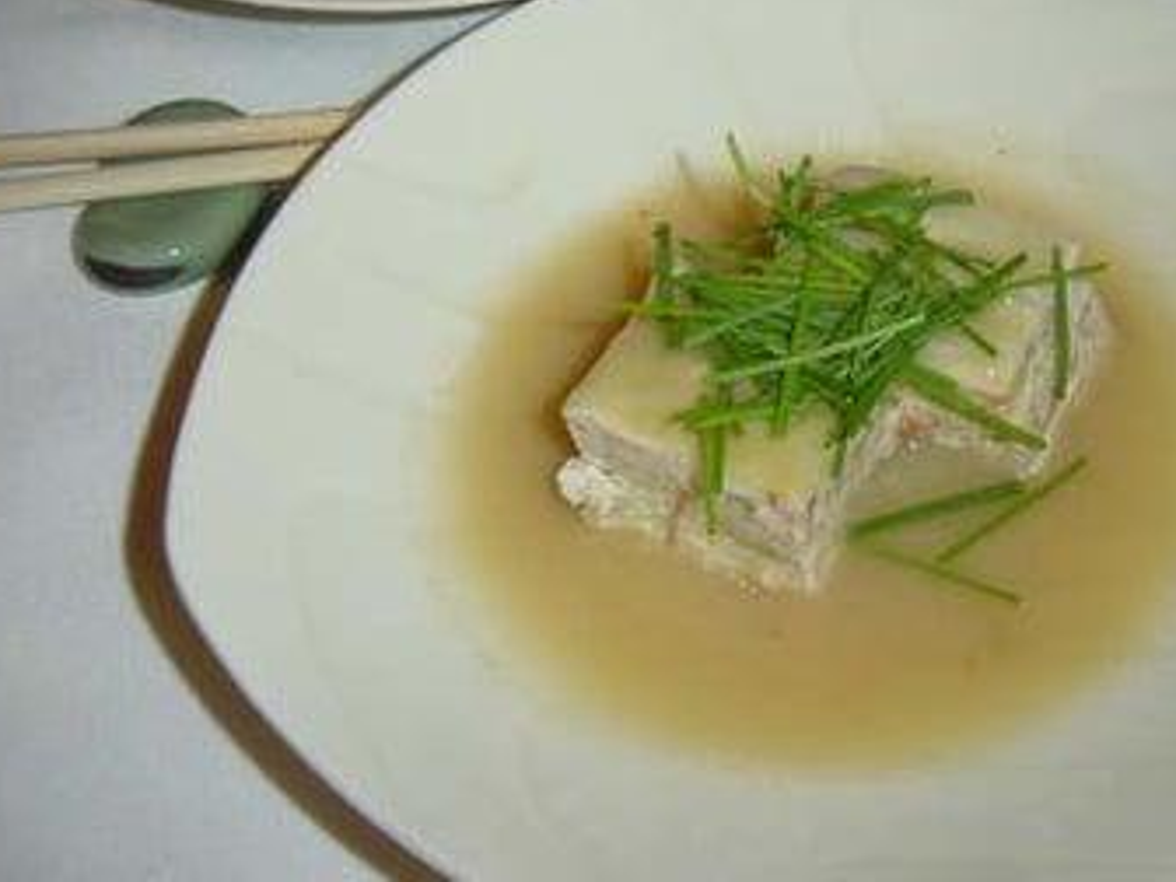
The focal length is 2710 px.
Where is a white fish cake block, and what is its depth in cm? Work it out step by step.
Location: (796, 467)
Edge pixels: (572, 502), (1104, 334)
Size in pixels = √((1104 - 572)² + (502 - 334)²) = 558 px
True size ≈ 10.0 cm
Distance from the camera = focal length · true size / size in pixels = 2710 · 10.0 / 558 = 48.6 cm
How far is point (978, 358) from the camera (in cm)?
49.2
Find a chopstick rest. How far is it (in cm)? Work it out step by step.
Location: (169, 222)
Edge pixels: (96, 281), (239, 117)
Size in pixels = √((239 - 96)² + (281 - 117)²) = 218 px
True size ≈ 4.4 cm
Distance from the camera = focal length · true size / size in pixels = 2710 · 4.4 / 218 = 54.7 cm
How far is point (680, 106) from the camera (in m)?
0.553
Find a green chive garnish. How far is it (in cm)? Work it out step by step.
Location: (831, 309)
Edge pixels: (635, 313), (1086, 271)
Size in pixels = √((1086 - 635)² + (313 - 271)²) = 453 px
True size ≈ 8.2 cm
Distance from the camera = focal length · true size / size in pixels = 2710 · 8.2 / 453 = 49.1 cm
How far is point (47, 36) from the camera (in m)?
0.621
